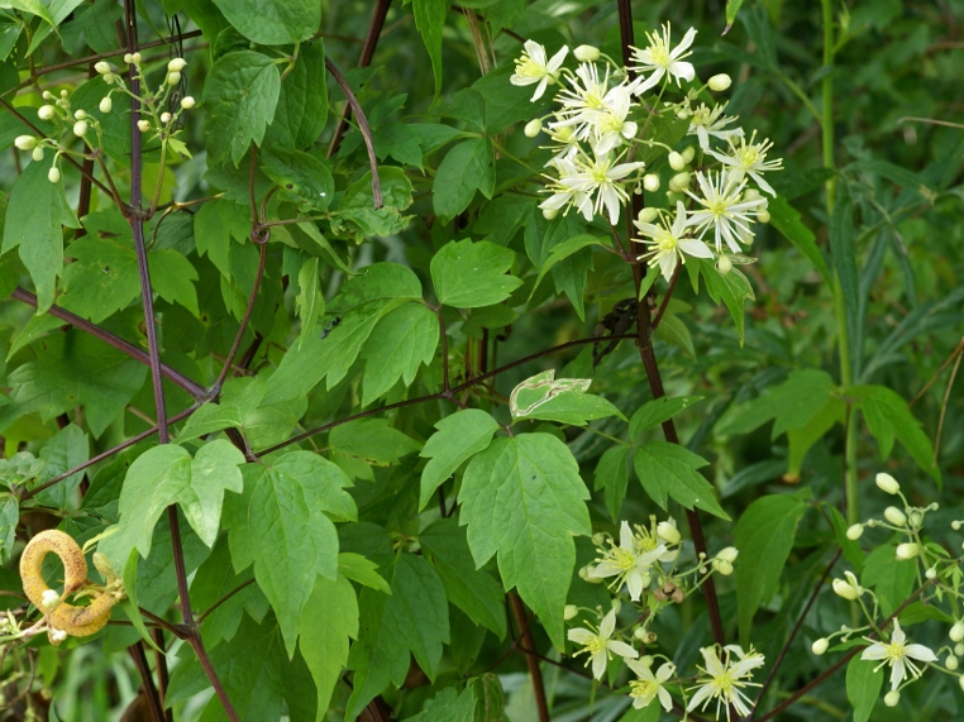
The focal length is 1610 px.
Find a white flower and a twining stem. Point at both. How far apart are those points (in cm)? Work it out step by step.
White flower: pixel (725, 209), depth ≈ 38.1 cm
Twining stem: pixel (157, 354), depth ≈ 38.8 cm
Gap in the image plane ≈ 14.0 cm
Depth gap = 38.8 - 38.1 = 0.7 cm
Straight-line distance = √(gap in the image plane² + depth gap²) = √(14.0² + 0.7²) = 14.0 cm
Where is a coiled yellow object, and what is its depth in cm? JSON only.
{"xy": [74, 584], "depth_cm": 36.9}
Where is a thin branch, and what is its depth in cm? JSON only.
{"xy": [114, 342], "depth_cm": 42.2}
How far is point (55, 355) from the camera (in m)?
0.45
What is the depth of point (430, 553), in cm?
42.9
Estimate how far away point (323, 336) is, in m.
0.40
